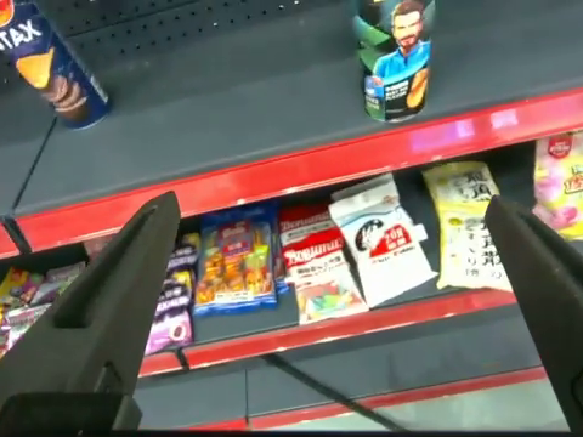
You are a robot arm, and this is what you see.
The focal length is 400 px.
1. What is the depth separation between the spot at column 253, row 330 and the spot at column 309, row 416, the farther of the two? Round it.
About 0.29 m.
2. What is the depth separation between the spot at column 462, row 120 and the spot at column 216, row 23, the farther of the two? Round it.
About 0.21 m.
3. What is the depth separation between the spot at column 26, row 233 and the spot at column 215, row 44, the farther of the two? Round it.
About 0.14 m.
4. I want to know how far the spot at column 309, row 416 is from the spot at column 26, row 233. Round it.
About 0.83 m.
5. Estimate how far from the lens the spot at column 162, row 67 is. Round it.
About 0.57 m.
